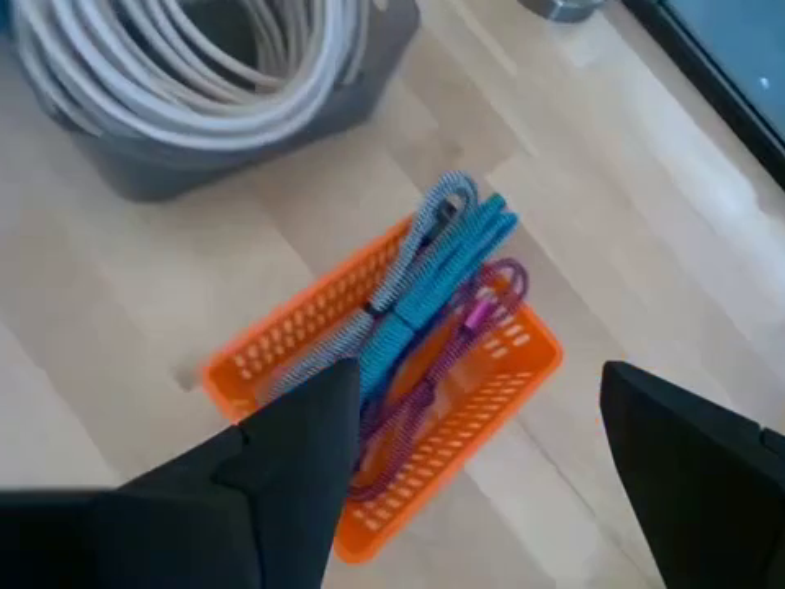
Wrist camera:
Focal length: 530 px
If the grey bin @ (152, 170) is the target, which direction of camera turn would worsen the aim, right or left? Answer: right
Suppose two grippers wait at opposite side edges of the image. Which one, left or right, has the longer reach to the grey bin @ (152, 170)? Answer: right
